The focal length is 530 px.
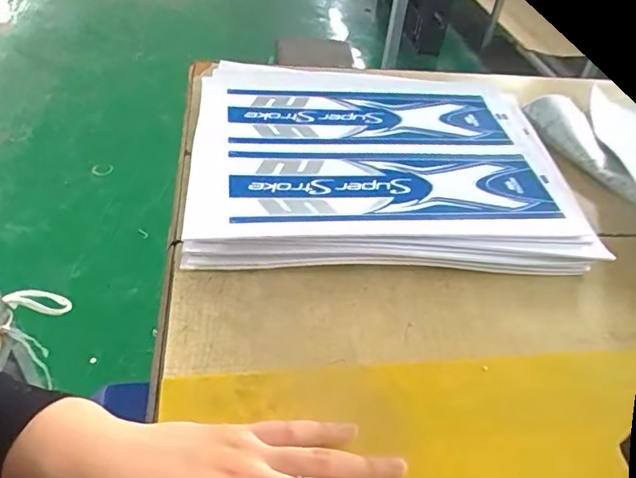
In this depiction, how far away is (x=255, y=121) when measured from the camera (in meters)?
0.490

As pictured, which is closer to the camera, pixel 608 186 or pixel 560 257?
pixel 560 257

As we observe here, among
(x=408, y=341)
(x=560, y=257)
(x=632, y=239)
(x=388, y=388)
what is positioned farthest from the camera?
(x=632, y=239)

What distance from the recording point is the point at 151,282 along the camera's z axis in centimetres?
162.3

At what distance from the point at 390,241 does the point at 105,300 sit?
142.1cm

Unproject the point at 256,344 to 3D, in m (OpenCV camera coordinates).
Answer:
(-0.039, 0.067, 0.339)

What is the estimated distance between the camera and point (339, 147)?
0.464 meters

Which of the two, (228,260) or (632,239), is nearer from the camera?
(228,260)

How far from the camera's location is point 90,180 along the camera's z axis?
195.9 centimetres

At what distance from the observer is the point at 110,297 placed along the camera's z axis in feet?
5.264

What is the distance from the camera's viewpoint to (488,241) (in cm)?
39.4

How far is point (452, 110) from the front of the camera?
528mm

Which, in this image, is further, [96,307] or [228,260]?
[96,307]

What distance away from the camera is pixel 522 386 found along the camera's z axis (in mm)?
328

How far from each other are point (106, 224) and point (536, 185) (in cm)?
167.5

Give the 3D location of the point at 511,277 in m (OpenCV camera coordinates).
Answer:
(0.146, 0.029, 0.401)

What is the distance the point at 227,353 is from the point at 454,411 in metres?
0.142

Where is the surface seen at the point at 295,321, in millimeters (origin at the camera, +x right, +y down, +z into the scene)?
(-15, 55, 354)

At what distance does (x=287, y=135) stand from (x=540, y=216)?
223 mm

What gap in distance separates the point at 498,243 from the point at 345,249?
0.115 meters

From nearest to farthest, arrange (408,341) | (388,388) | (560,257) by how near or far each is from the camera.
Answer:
(388,388)
(408,341)
(560,257)

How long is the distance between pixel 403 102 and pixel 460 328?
25.6cm

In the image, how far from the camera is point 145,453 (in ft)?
0.808
